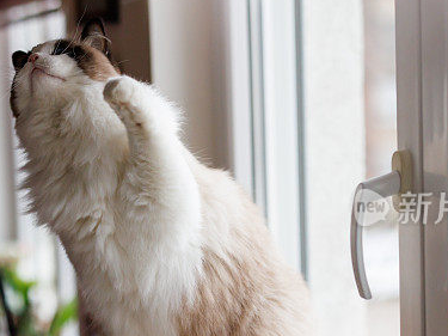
Query: What's the camera depth reading for the fluffy ragdoll cat near [154, 242]? Answer in centimeters. Roughly is fine. Answer in JSON.
Result: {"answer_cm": 115}
Query: For this image, is the window handle near [370, 196] less than 55 cm away from the camera? Answer in JSON.
Result: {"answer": false}
Query: Is the surface at [148, 12] in front of the surface at [221, 231], as seen from the camera? Answer in JSON.
Result: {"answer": false}
Query: Camera distance of the surface at [357, 19]? Answer in centimeters. Roughly is fine. Answer in JSON.
Result: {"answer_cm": 141}
Query: What's the range from the camera to the surface at [301, 117]? Answer in centimeters. Roughly is fine. Answer in JSON.
Result: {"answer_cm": 151}
Query: how far is it the fluffy ragdoll cat near [154, 242] to the surface at [301, 117]
Answer in centimeters. Roughly is fine. Answer in JSON.
Result: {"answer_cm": 42}
Query: Length of the straight line joining the surface at [357, 19] and the window handle near [370, 196]? Answer in centimeters. Roughly is fine. Answer in JSON.
Result: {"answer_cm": 28}
Query: The surface at [148, 12] to the surface at [221, 231], how far? Answer in centimeters. Roughly is fine. Answer in JSON.
Result: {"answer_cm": 42}
